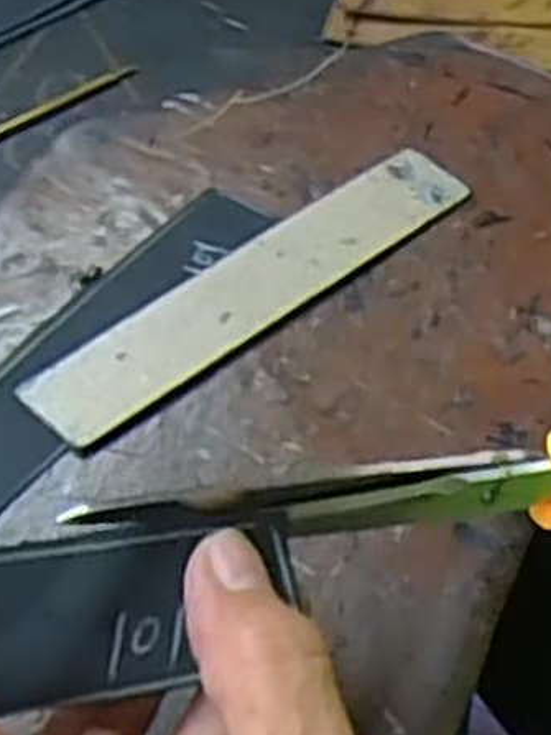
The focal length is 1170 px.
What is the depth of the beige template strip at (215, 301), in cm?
32.4
